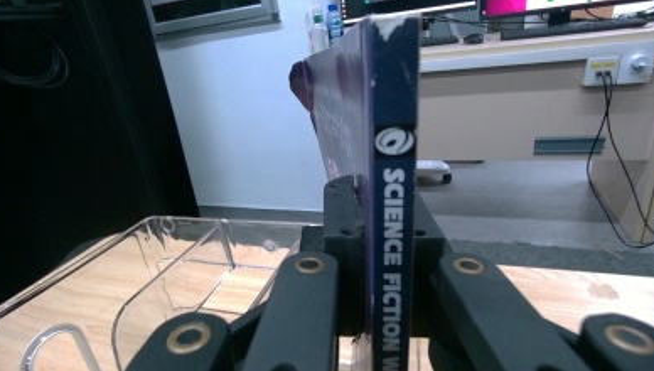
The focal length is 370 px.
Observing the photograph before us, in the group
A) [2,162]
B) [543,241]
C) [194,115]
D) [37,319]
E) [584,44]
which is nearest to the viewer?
[37,319]

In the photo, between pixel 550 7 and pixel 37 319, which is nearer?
pixel 37 319

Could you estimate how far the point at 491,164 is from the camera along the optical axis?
2141 millimetres

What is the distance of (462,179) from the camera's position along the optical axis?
6.675 feet

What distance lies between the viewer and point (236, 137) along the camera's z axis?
1761 mm

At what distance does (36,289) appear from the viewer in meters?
0.25

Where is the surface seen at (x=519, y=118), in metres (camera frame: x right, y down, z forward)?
(0.696, -0.240, 1.299)

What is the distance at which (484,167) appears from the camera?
6.963 ft

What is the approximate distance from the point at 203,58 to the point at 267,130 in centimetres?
41.9

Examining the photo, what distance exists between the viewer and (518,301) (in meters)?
0.06

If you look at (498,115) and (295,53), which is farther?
(295,53)

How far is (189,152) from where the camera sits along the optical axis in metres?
1.89

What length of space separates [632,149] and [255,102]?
1452 mm

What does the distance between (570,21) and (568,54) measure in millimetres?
529

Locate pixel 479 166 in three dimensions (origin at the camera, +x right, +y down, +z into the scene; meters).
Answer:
(0.904, -0.115, 2.148)

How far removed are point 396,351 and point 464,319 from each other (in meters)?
0.02

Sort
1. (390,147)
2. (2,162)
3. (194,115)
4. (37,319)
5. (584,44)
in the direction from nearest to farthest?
(390,147) < (37,319) < (584,44) < (2,162) < (194,115)

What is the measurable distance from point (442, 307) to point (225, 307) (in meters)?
0.38

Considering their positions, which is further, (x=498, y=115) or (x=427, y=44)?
(x=427, y=44)

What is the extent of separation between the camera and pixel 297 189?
1.79 metres

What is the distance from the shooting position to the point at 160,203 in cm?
169.6

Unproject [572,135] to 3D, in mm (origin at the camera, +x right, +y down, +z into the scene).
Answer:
(866, -176, 1266)

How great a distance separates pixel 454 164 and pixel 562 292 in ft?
6.35
